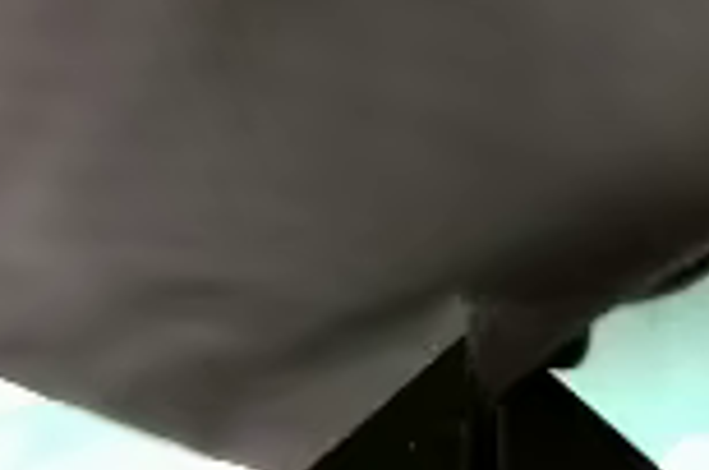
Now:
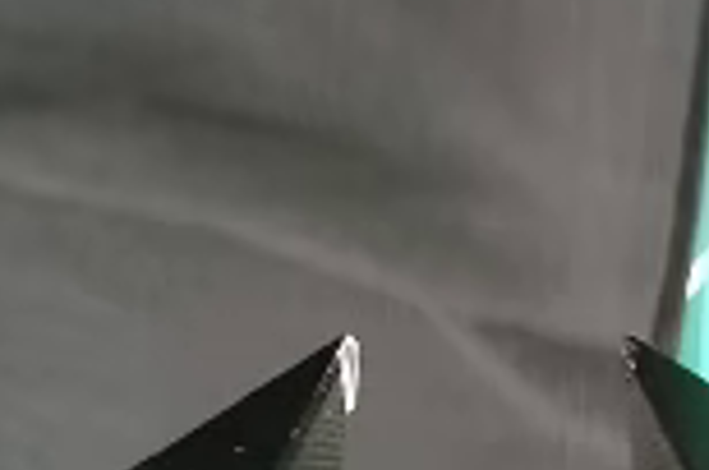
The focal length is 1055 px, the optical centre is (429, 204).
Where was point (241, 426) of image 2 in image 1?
on the gripper
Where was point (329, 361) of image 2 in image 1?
on the gripper
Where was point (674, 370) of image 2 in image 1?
on the gripper
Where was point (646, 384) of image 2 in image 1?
on the gripper
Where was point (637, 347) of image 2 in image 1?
on the gripper
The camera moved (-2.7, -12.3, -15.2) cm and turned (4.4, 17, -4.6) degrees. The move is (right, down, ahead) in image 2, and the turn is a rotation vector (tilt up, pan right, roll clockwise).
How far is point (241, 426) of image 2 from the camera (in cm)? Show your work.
In image 1: it moves with the camera, so can't triangulate
Depth by eye ~ 15.7 cm
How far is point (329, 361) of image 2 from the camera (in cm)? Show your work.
In image 1: it moves with the camera, so can't triangulate
Depth by eye ~ 18.4 cm
